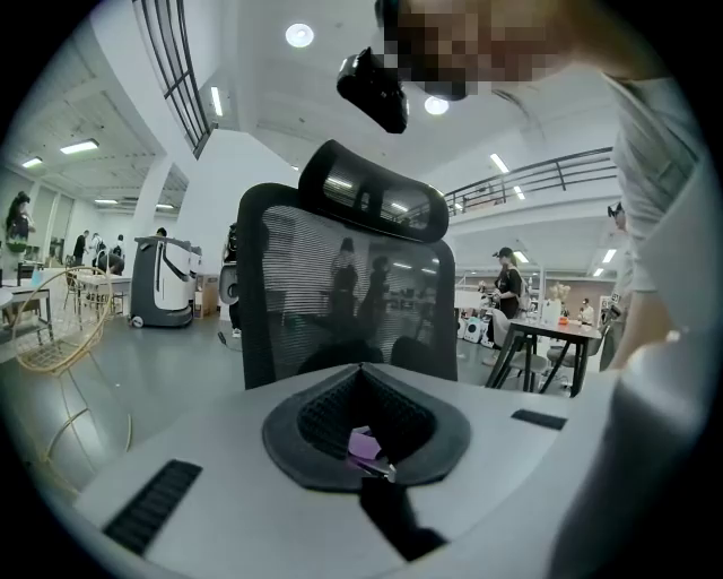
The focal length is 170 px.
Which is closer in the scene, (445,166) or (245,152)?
(245,152)

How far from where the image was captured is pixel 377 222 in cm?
32.9

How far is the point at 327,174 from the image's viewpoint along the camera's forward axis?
10.24 inches

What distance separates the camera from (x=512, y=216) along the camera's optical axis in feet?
7.866

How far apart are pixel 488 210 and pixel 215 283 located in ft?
16.737

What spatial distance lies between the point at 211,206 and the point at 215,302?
1.638m

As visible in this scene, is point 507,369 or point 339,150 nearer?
point 339,150

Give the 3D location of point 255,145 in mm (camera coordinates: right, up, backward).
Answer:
(-2021, 2689, -2434)

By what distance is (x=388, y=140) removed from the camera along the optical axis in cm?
449.1

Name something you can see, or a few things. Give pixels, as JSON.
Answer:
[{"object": "purple cloth", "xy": [363, 444]}]

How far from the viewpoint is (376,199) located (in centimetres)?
31.8

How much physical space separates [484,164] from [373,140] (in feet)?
12.209

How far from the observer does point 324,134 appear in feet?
15.046

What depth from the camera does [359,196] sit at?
30.1cm

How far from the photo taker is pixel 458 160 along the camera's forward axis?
4.347 meters

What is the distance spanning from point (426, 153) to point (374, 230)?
246.19 inches

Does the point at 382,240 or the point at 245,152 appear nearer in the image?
the point at 382,240

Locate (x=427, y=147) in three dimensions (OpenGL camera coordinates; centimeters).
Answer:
(209.5, 428.3, -428.9)
